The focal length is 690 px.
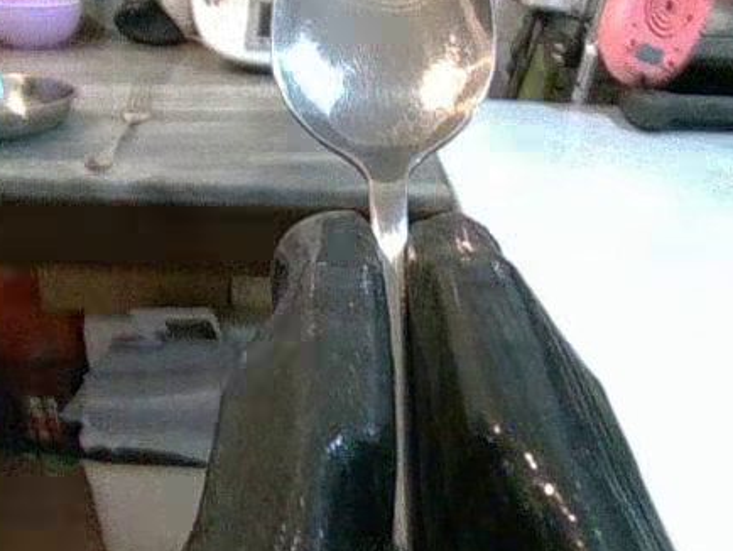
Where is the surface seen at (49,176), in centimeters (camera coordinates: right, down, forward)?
(-24.1, -7.5, 50.0)

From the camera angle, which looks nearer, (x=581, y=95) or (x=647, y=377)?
(x=647, y=377)

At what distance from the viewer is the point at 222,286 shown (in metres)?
1.09

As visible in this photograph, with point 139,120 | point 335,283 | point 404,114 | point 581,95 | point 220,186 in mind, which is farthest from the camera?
point 581,95

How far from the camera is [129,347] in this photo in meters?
1.05

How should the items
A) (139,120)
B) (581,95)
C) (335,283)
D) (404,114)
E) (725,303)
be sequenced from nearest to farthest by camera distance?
(335,283)
(404,114)
(725,303)
(139,120)
(581,95)

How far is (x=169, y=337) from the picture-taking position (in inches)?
42.09

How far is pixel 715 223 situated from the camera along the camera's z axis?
499mm

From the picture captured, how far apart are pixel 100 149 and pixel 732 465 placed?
494 mm

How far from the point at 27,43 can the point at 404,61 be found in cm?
96.0

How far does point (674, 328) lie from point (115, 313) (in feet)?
2.98

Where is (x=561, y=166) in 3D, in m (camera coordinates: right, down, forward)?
(0.170, -0.097, 0.605)

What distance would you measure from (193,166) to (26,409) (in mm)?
860

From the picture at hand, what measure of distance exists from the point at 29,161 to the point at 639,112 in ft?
1.96

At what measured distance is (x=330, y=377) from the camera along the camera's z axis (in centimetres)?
6.3

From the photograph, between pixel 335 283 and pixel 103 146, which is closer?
pixel 335 283

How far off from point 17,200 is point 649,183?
1.660 ft

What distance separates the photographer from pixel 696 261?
17.22 inches

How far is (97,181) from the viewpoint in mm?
500

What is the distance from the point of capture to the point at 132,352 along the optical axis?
3.434ft

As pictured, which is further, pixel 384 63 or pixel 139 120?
pixel 139 120

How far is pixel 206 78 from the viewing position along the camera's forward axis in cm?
81.4

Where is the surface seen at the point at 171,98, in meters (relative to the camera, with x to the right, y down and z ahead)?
(-0.213, -0.192, 0.719)
